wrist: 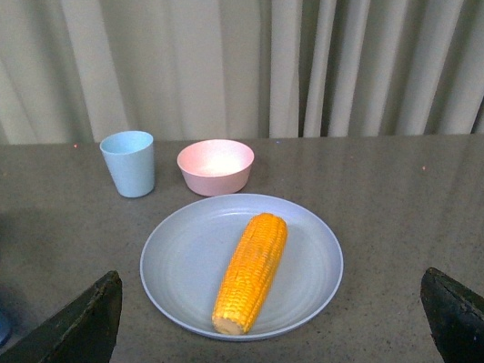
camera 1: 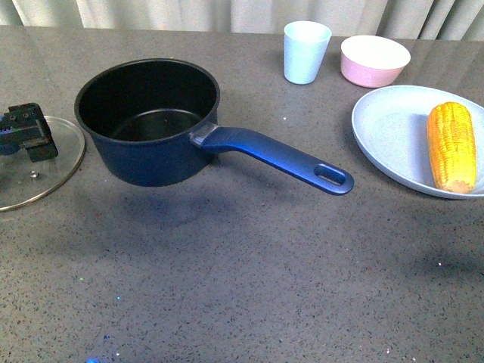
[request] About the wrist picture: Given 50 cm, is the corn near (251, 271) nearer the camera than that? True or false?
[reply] True
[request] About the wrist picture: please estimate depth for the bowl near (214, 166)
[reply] Approximately 60.1 cm
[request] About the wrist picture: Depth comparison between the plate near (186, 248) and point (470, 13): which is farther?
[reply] Point (470, 13)
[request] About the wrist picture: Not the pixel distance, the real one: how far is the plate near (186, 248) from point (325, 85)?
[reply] Approximately 42.3 cm
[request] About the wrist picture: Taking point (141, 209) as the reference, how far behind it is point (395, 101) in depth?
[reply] Approximately 20.3 cm
